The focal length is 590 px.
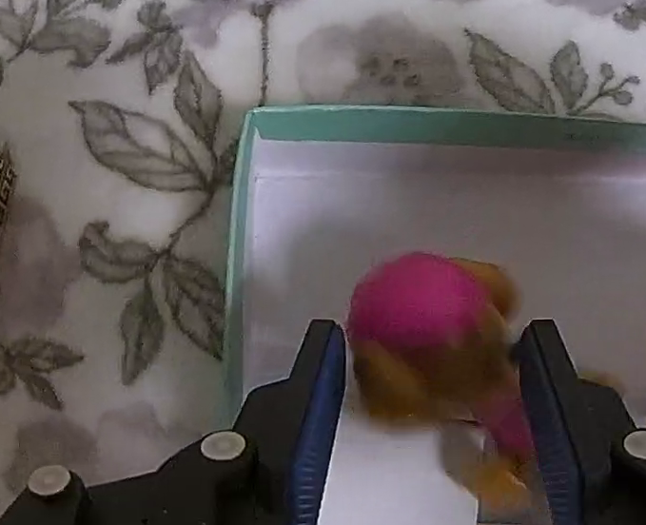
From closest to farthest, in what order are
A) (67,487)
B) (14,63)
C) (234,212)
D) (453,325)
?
(67,487) < (453,325) < (234,212) < (14,63)

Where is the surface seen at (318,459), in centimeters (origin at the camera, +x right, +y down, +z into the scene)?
(-0.2, 3.2, 9.0)

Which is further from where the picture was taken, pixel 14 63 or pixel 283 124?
pixel 14 63

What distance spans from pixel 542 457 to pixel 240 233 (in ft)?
0.30

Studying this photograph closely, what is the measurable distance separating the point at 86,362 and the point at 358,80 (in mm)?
133

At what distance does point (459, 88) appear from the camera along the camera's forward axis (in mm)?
206

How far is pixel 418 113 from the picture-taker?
165 millimetres

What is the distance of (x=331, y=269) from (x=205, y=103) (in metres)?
0.07

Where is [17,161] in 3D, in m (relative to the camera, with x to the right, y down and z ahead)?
(-0.109, -0.031, 0.183)

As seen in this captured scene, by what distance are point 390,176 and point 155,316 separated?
0.09m

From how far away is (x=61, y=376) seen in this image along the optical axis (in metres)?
0.16

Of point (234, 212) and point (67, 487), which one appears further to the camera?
point (234, 212)

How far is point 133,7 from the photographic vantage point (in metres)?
0.21

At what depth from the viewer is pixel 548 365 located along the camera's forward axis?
94 mm

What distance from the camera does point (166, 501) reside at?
72 mm

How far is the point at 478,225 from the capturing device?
0.18 meters

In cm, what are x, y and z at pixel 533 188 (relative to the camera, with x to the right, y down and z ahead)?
(7.1, -2.4, 18.8)

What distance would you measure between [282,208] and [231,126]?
37mm

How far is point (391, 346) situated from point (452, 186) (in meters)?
0.09

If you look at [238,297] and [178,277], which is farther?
[178,277]

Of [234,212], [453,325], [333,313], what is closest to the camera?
[453,325]

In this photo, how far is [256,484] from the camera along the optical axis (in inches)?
3.13

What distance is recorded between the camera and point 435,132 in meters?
0.17
